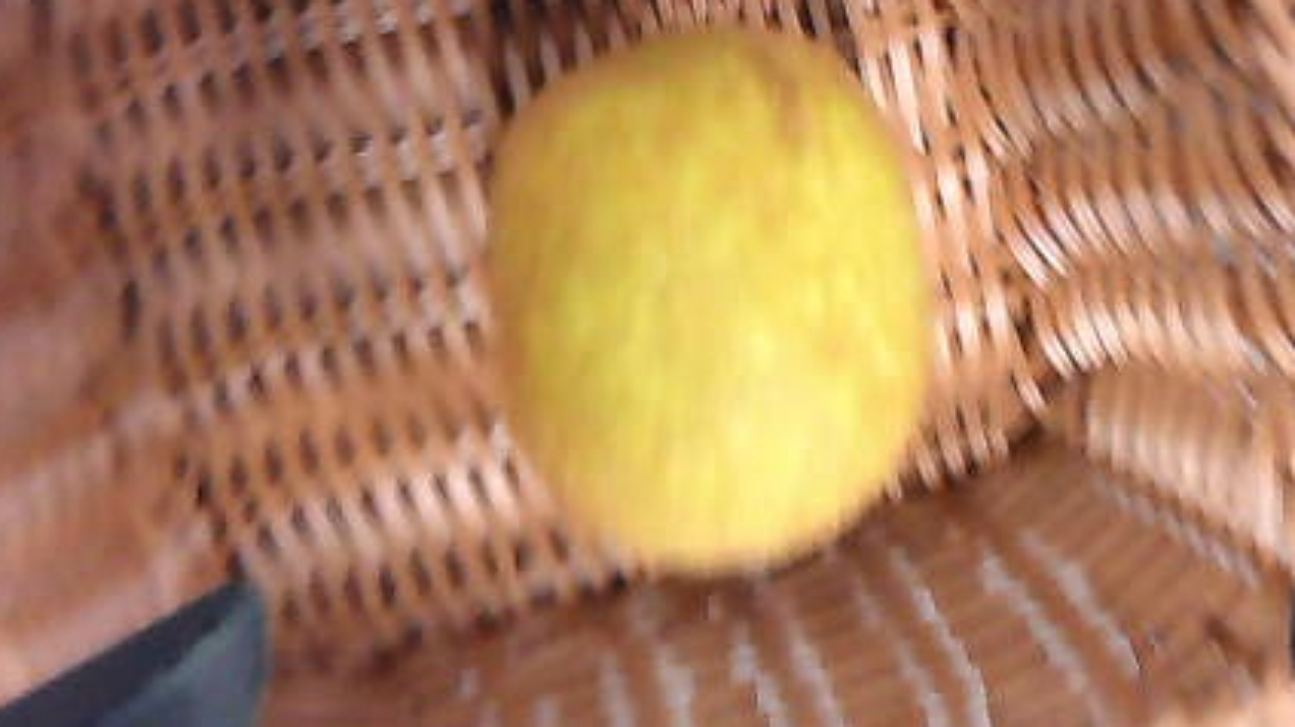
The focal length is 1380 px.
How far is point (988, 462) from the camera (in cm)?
21.9
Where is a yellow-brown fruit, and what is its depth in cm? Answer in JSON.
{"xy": [713, 294], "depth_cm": 16.5}
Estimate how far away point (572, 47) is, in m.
0.207
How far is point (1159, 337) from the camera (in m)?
0.195
